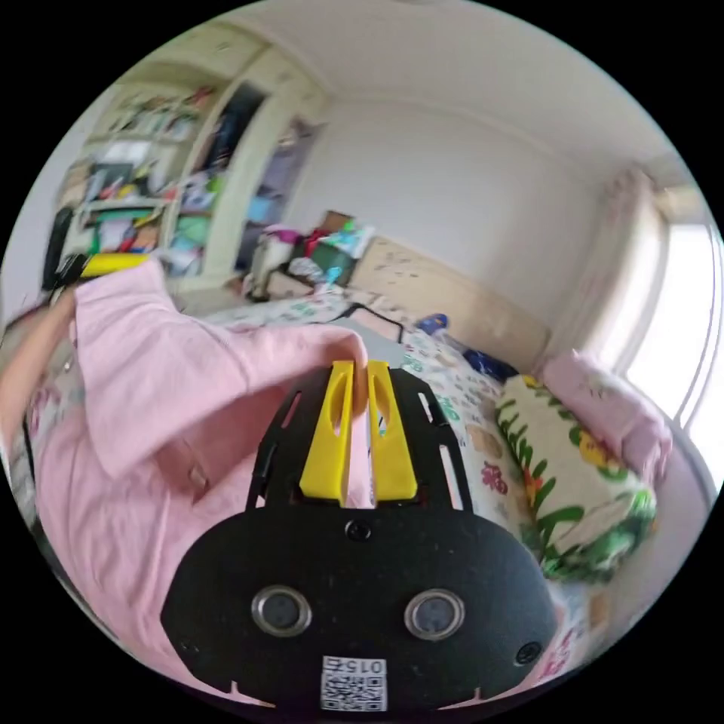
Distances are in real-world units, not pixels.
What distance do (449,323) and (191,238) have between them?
432.4cm

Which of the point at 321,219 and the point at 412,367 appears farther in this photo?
the point at 321,219

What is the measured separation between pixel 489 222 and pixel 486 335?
1.743 m

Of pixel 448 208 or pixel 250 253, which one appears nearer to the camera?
pixel 448 208

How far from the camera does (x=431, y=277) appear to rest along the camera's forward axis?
294.7 centimetres

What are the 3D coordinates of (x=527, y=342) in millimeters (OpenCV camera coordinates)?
(2600, -396, 2659)

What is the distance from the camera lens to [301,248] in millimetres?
2992

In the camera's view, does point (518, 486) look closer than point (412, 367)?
Yes

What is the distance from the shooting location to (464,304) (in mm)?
2869

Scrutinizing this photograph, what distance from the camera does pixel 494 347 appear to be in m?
2.852

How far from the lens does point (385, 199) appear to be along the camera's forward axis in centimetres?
280.4

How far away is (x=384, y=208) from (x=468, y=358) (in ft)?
8.729

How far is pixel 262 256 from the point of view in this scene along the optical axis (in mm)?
3018

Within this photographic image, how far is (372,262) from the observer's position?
10.364ft

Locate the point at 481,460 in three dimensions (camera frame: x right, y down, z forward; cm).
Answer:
(63.8, 47.3, 93.6)

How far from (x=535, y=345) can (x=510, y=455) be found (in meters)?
2.532

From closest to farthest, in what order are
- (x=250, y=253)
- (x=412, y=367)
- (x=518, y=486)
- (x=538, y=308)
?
1. (x=518, y=486)
2. (x=412, y=367)
3. (x=538, y=308)
4. (x=250, y=253)

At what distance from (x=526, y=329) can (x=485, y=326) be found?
27.30 inches

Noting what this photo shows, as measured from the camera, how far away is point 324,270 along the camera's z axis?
9.357 feet

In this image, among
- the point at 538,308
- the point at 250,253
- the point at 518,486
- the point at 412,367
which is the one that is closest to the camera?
the point at 518,486

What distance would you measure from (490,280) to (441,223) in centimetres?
113.0

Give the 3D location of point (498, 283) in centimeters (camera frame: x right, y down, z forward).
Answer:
(208.9, -125.4, 262.4)

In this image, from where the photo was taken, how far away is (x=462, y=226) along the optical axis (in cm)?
256.8
